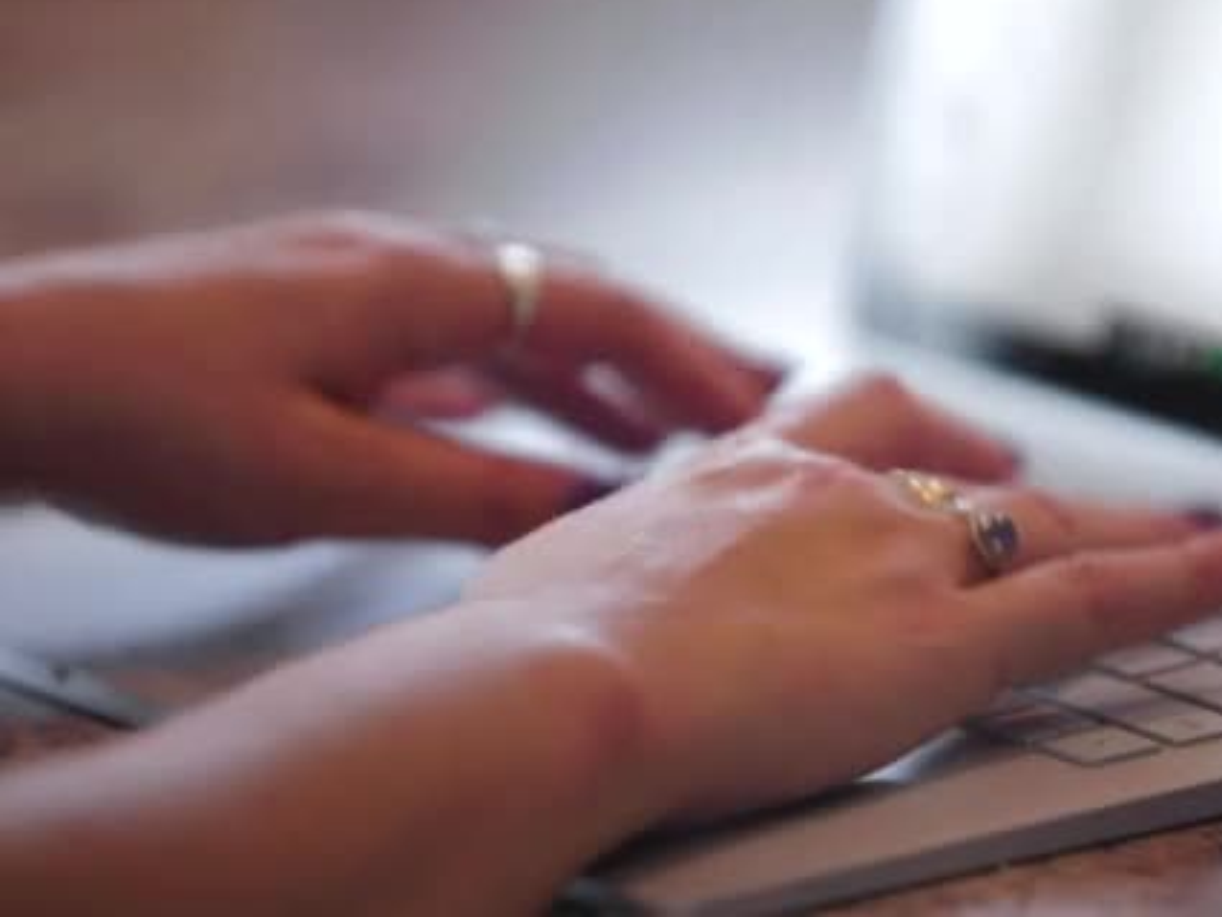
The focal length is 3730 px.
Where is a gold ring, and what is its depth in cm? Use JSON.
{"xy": [979, 521], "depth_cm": 60.3}
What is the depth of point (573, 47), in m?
0.90
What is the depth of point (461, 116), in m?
0.88
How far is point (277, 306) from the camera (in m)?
0.68
